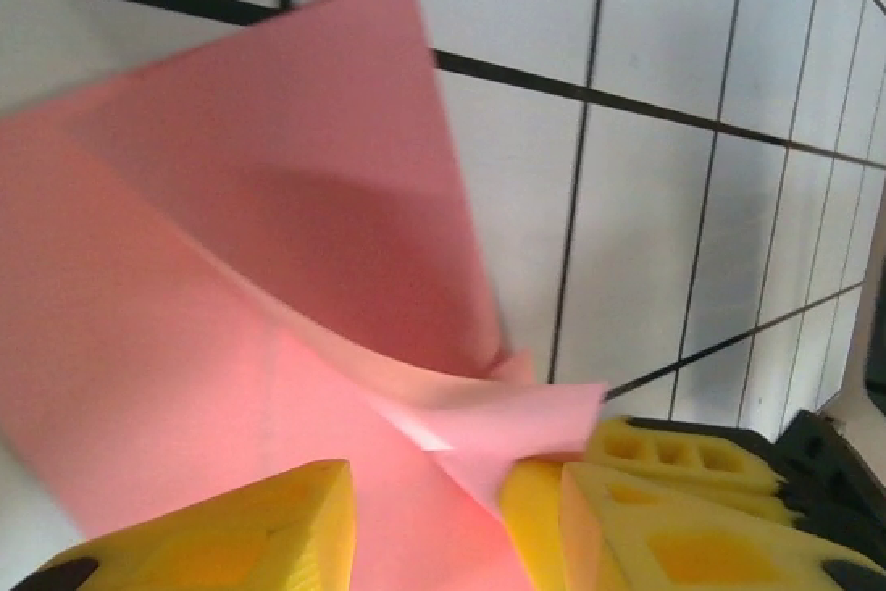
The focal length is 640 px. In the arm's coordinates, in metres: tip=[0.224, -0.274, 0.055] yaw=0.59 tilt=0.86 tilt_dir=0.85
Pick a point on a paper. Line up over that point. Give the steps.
Paper: pixel (212, 283)
Spot straight below the gripper: (275, 395)
Gap right in the image: about -0.011 m
Gap up in the image: about 0.025 m
Image right, in the arm's axes = (cos(yaw), sin(yaw)) = (cos(0.59), sin(0.59)) = (0.831, 0.556)
Image up, in the arm's axes = (-sin(yaw), cos(yaw)) = (-0.556, 0.831)
Move = gap right * image right + gap up * image up = -0.011 * (0.831, 0.556) + 0.025 * (-0.556, 0.831) = (-0.023, 0.015) m
New position = tip + move = (0.224, -0.274) + (-0.023, 0.015) = (0.201, -0.259) m
Length of the move = sqrt((-0.023)^2 + 0.015^2) = 0.027 m
Lined up before the move (within 0.02 m)? 0.027 >= 0.02, so no
